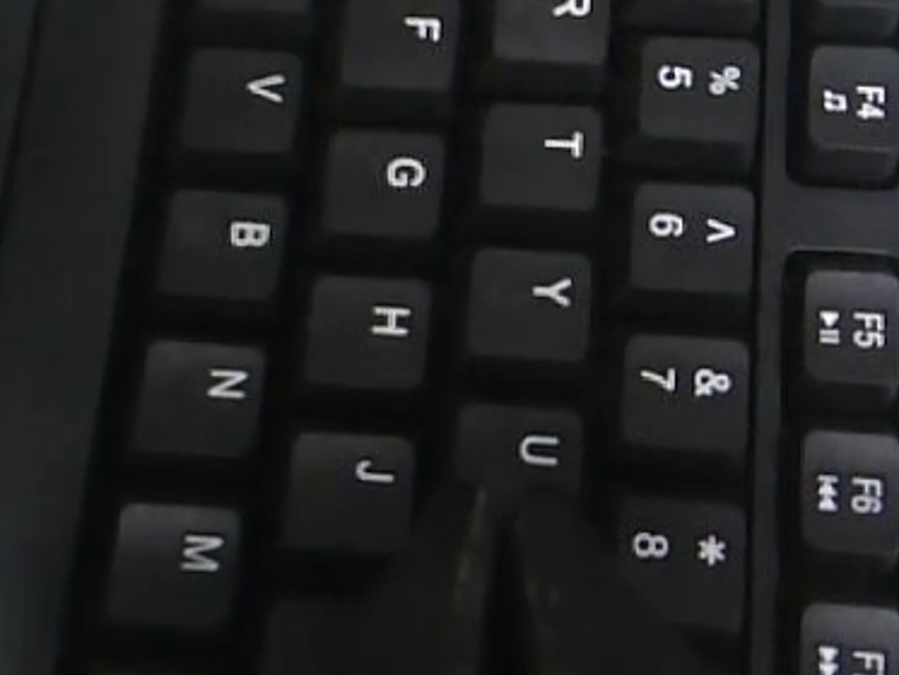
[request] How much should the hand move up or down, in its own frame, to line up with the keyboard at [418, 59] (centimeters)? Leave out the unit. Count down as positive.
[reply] -5.0
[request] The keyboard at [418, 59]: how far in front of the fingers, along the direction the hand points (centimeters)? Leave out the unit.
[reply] 5.1
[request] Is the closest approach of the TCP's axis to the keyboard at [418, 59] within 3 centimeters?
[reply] no
